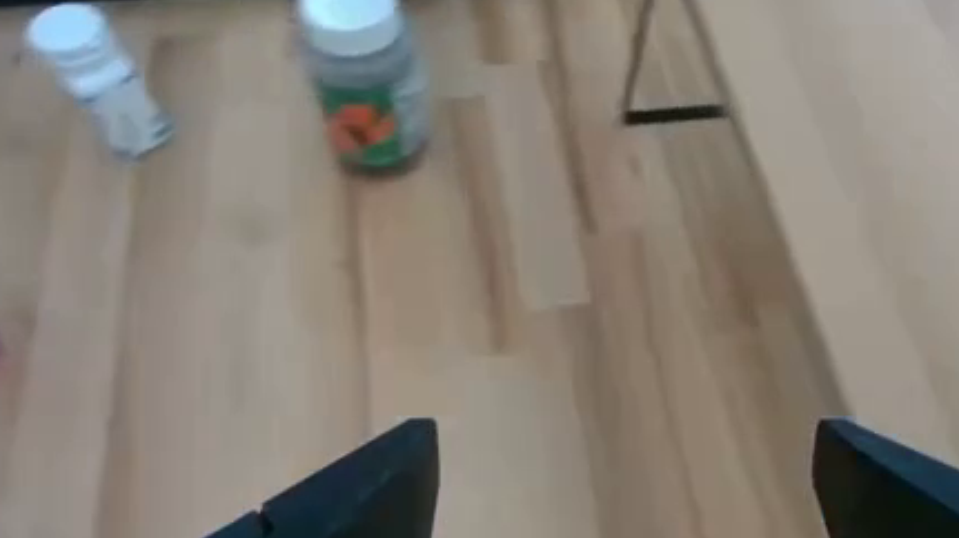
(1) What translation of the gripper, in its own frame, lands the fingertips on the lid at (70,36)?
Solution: left: 0.288 m; up: 0.064 m; forward: 0.335 m
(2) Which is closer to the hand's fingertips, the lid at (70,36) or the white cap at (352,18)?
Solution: white cap
